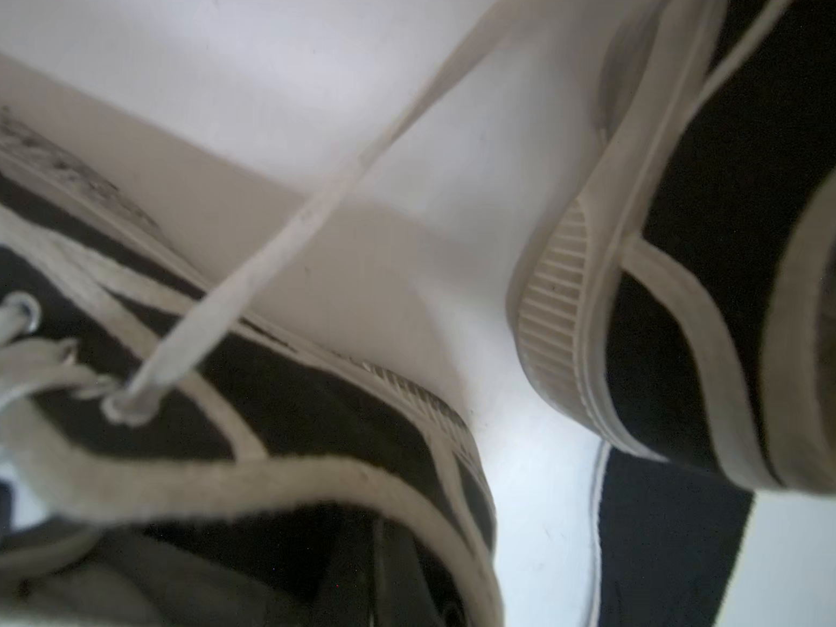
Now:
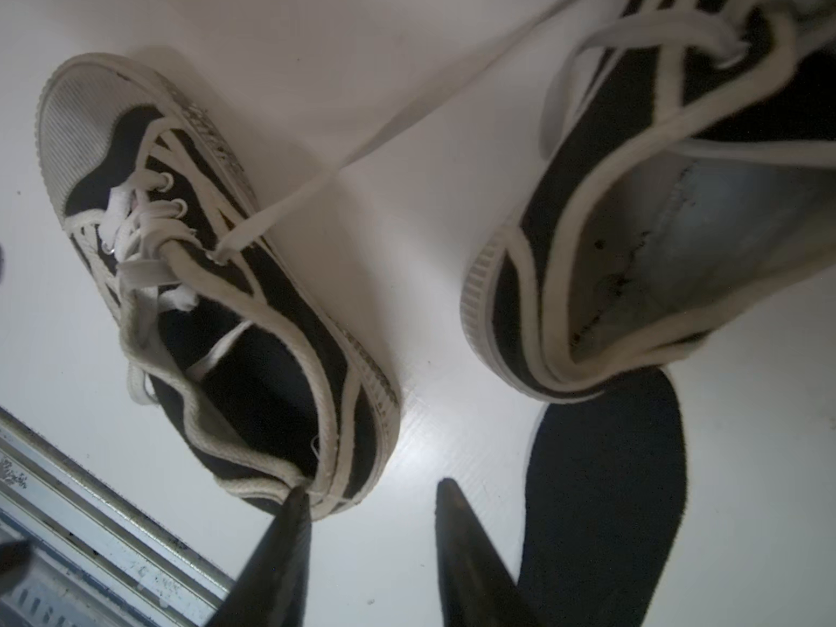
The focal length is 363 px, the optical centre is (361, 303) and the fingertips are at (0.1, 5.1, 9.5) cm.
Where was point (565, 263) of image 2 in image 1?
[804, 318]
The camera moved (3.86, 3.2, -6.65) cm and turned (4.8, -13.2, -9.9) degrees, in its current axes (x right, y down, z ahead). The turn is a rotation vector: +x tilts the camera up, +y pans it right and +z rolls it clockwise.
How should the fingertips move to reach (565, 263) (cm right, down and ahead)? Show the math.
In image 1: (804, 318)
Lens distortion: small
Without the rotation = (804, 318) rotated by (-4.8, 13.2, 9.9) degrees = (1097, 483)
Disparity in x = 1097 − 565 = 532 px
Pixels from centre = 1097 − 361 = 736 px
Depth = (focal length × move right − pixels from centre × move ahead) ÷ disparity = (363 × 3.86 − 736 × (-6.65)) ÷ 532 = (1401.18 − (-4894.4)) ÷ 532 = 6295.58 ÷ 532 = 11.8 cm
Right of the camera = (x − centre x) × depth ÷ focal length = (565 − 361) × 11.8 ÷ 363 = 6.6 cm
Down from the camera = (y − centre y) × depth ÷ focal length = (263 − 303) × 11.8 ÷ 363 = -1.3 cm
From the fingertips = (right, down, depth) − fingertips = (6.6, -1.3, 11.8) − (0.1, 5.1, 9.5) = (6.5, -6.4, 2.3) cm
If I closed now, would that point be between the fingertips? no
